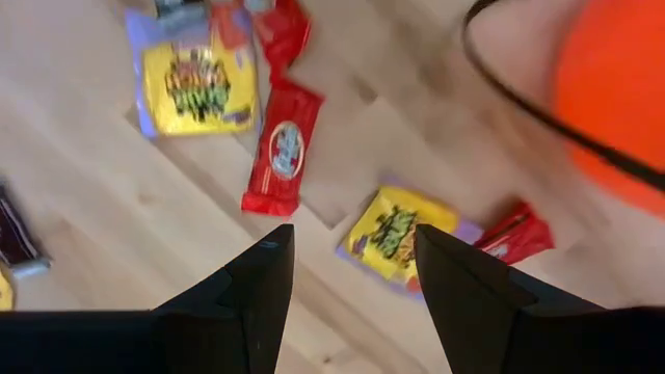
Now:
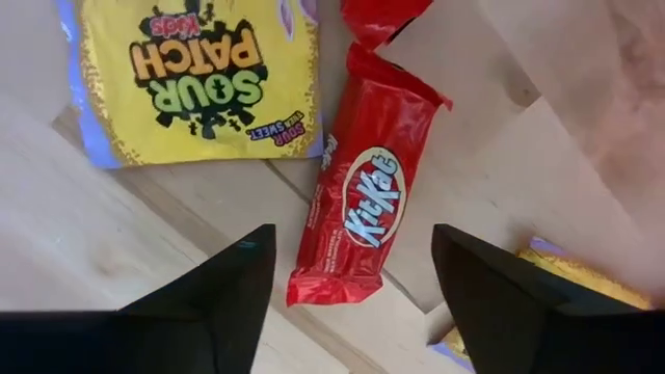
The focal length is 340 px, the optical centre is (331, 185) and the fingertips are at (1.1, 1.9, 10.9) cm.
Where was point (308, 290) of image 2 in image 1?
[253, 203]
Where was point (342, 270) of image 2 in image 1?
[271, 193]
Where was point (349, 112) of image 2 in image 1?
[271, 105]
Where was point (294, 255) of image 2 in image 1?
[247, 185]
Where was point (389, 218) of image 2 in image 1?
[295, 162]
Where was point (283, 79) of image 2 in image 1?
[238, 90]
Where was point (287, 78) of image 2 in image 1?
[240, 90]
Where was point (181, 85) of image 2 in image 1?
[189, 94]
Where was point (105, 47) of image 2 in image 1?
[153, 76]
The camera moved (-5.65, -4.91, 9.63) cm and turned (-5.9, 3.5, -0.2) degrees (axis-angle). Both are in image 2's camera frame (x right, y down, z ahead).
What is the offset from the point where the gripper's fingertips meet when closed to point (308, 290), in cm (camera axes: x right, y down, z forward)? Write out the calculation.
Match in image 1: (253, 203)
Lens distortion: small
Corrected for the turn = (253, 203) rotated by (5.9, -3.5, 0.2) degrees = (231, 168)
Disparity in y = 168 - 290 = -122 px
Pixels from centre = 168 - 185 = -17 px
Depth = (focal length * move down - pixels from centre * move ahead) / disparity = (340 * (-4.91) - (-17) * 9.63) / (-122) = (-1669.4 - (-163.71)) / (-122) = -1505.69 / (-122) = 12.3 cm
Right of the camera = (x - centre x) * depth / focal length = (308 - 331) * 12.3 / 340 = -0.8 cm
Down from the camera = (y - centre y) * depth / focal length = (290 - 185) * 12.3 / 340 = 3.8 cm
Offset = (right, down, depth) - fingertips = (-0.8, 3.8, 12.3) - (1.1, 1.9, 10.9) = (-1.9, 1.9, 1.4) cm
Would closing now pinch that exact spot? no
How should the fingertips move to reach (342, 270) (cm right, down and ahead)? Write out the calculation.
Match in image 1: (271, 193)
Lens distortion: small
Corrected for the turn = (271, 193) rotated by (5.9, -3.5, 0.2) degrees = (249, 158)
Disparity in y = 158 - 270 = -112 px
Pixels from centre = 158 - 185 = -27 px
Depth = (focal length * move down - pixels from centre * move ahead) / disparity = (340 * (-4.91) - (-27) * 9.63) / (-112) = (-1669.4 - (-260.01)) / (-112) = -1409.39 / (-112) = 12.6 cm
Right of the camera = (x - centre x) * depth / focal length = (342 - 331) * 12.6 / 340 = 0.4 cm
Down from the camera = (y - centre y) * depth / focal length = (270 - 185) * 12.6 / 340 = 3.1 cm
Offset = (right, down, depth) - fingertips = (0.4, 3.1, 12.6) - (1.1, 1.9, 10.9) = (-0.7, 1.2, 1.7) cm
Would closing now pinch that exact spot? no
